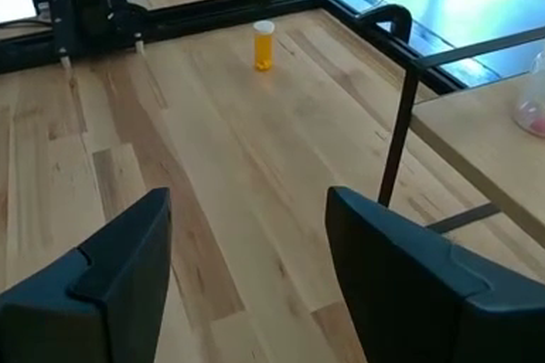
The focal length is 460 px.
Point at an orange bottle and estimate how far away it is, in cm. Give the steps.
Pixel: (265, 27)
Edge pixels: (264, 20), (264, 70)
Size in the image = 70 - 20 = 50 px
True size ≈ 6.3 cm
Depth = focal length · true size / size in the image = 460 · 6.3 / 50 = 58.0 cm
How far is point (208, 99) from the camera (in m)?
0.556
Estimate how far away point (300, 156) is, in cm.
46.7
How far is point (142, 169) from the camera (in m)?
0.466
